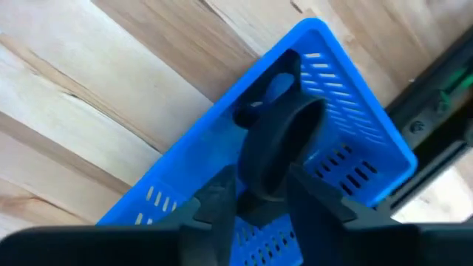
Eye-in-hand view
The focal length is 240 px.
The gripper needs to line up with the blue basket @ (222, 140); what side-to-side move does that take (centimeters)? 2.4 cm to the left
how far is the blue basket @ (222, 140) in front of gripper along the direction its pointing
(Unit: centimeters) 6.6 cm
